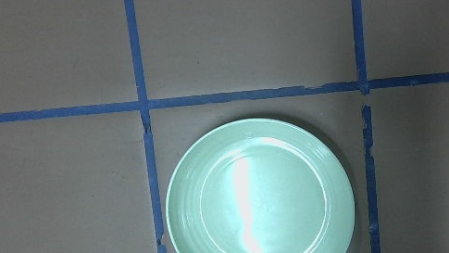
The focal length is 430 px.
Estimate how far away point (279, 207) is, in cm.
48.2
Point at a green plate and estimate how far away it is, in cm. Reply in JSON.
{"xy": [261, 210], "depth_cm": 48.3}
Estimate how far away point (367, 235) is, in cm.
48.4
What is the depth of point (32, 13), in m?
0.471
